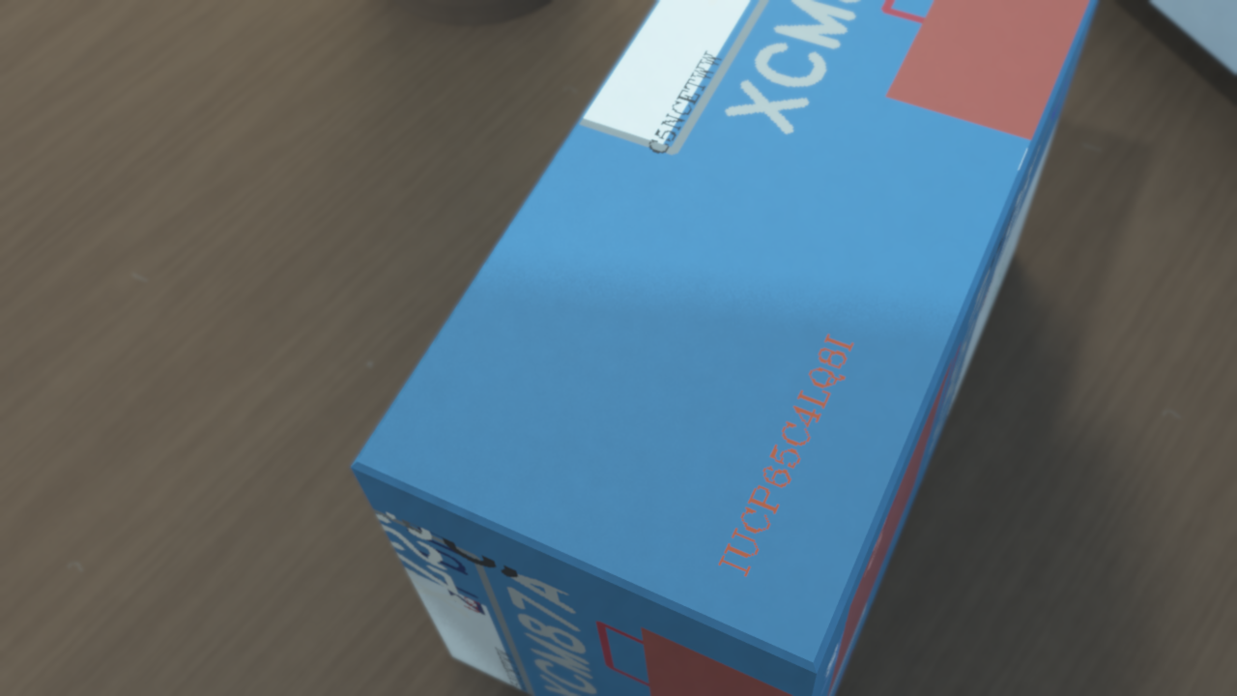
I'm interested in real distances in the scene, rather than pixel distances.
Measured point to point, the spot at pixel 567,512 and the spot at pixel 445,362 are 2.9 cm apart.
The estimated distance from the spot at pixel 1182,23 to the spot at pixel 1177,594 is 12.6 cm.
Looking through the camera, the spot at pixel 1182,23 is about 27.2 cm away.
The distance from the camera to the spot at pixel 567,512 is 15.7 cm.
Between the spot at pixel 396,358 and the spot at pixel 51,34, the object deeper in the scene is the spot at pixel 51,34.
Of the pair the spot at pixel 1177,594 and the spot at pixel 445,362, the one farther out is the spot at pixel 1177,594.
